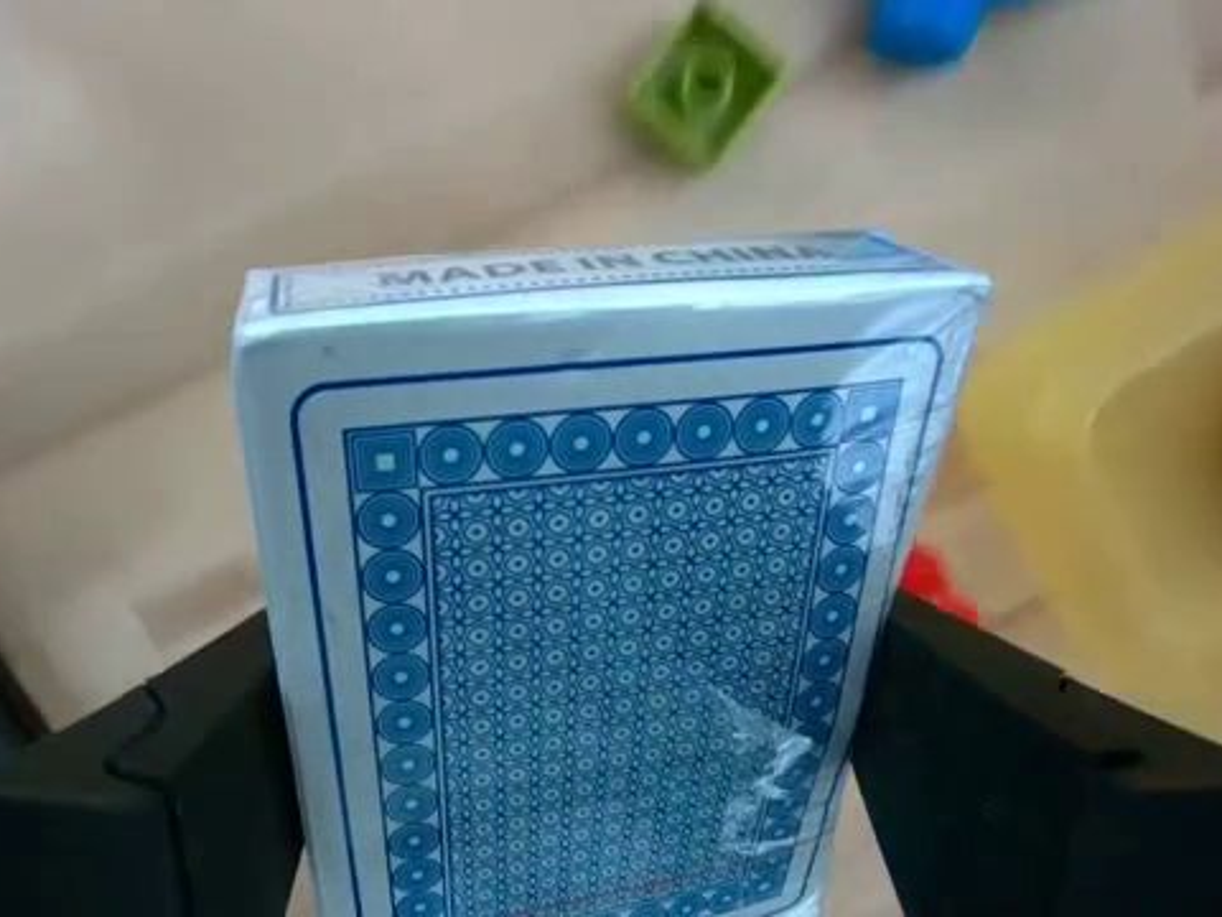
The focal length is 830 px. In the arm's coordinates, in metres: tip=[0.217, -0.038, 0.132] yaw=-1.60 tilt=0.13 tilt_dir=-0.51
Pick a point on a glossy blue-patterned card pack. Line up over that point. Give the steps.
Glossy blue-patterned card pack: at (604, 574)
Where the gripper would land: (572, 610)
Error right in the image ≈ -0.001 m
Error up in the image ≈ 0.016 m
Image right, in the arm's axes = (cos(yaw), sin(yaw)) = (cos(-1.60), sin(-1.60)) = (-0.029, -1.000)
Image up, in the arm's axes = (-sin(yaw), cos(yaw)) = (1.000, -0.029)
Move = error right × image right + error up × image up = -0.001 × (-0.029, -1.000) + 0.016 × (1.000, -0.029) = (0.016, 0.001) m
New position = tip + move = (0.217, -0.038) + (0.016, 0.001) = (0.233, -0.037) m
Length of the move = √(0.016² + 0.001²) = 0.016 m
Lined up before moving (within 0.02 m)? 0.016 < 0.02, so yes
